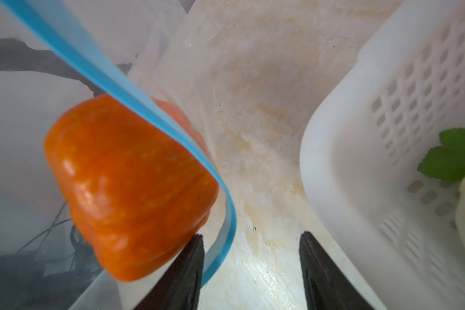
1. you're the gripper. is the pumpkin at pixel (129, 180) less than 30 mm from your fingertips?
No.
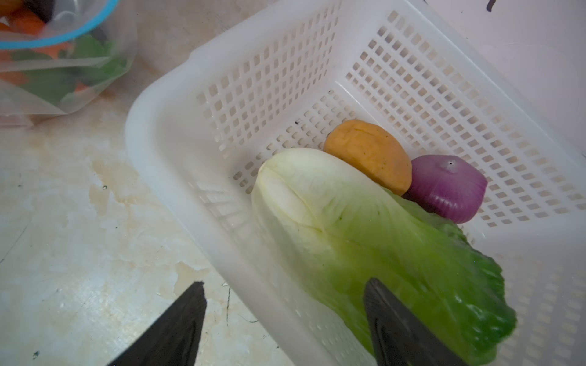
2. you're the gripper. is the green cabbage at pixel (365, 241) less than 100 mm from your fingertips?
Yes.
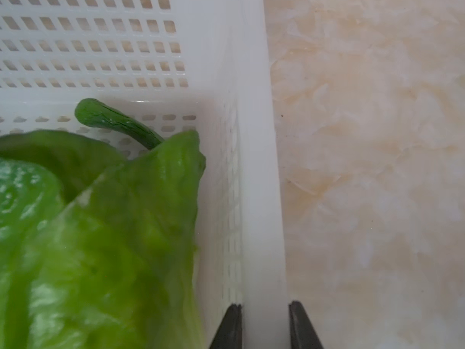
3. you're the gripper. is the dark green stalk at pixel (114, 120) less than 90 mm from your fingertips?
No.
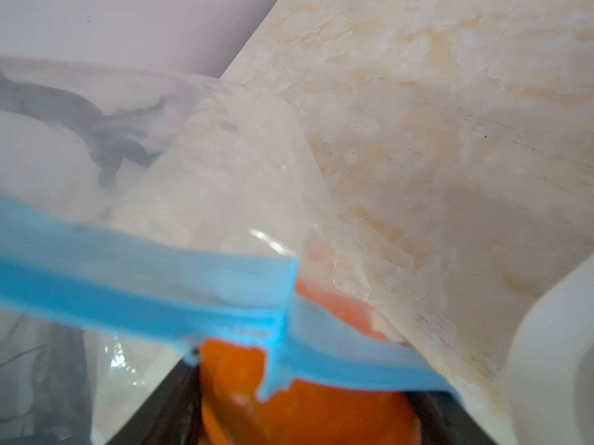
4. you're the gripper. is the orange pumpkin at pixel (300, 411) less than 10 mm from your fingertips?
No.
